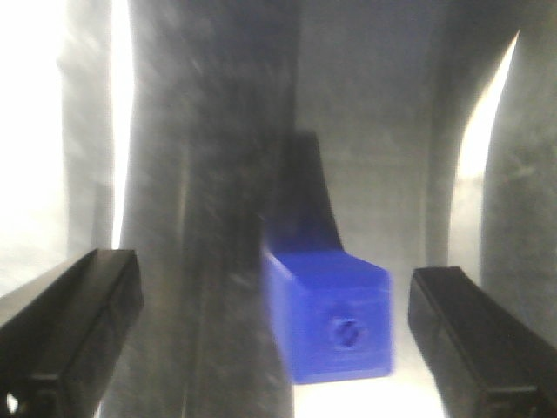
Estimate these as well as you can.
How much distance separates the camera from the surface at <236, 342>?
22.4 cm.
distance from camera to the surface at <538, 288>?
24.9 cm.
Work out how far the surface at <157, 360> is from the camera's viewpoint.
21.6 cm.
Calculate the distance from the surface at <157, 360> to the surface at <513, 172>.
22.2 cm.
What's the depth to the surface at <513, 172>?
25.2 cm.
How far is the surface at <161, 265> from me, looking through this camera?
21.7 cm.
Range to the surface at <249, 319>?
22.5 cm.
